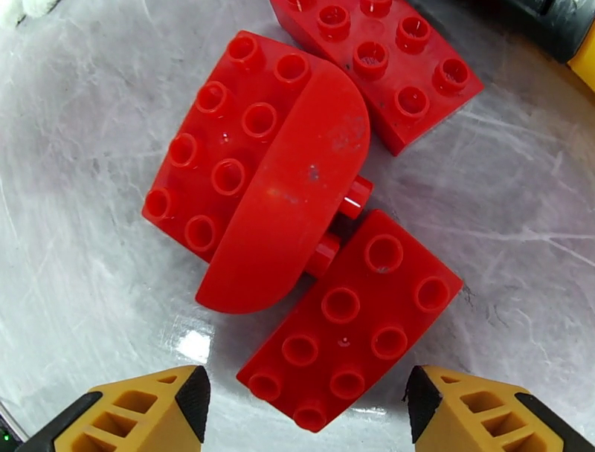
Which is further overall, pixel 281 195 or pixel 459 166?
pixel 459 166

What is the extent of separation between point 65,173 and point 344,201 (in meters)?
0.13

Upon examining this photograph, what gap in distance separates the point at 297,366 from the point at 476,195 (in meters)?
0.07

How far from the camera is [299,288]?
9.8cm

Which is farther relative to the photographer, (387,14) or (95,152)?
(95,152)

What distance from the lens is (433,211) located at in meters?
0.09

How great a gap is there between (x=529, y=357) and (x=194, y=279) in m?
0.13

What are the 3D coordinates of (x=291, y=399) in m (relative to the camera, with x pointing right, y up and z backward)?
(-0.004, -0.049, -0.080)

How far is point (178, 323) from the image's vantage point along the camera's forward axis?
106mm

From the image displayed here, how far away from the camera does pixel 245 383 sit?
8.2cm

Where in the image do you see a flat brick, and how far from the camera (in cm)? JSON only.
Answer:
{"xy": [201, 163], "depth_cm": 7.9}

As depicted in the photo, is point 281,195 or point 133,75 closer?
point 281,195

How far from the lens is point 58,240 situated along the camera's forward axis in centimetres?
11.5

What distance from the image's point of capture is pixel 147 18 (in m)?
0.10

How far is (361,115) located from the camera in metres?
0.06

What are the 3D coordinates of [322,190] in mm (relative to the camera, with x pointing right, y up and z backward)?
(4, 8, -65)

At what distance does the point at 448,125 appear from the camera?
0.09m

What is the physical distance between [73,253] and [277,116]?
11.5cm
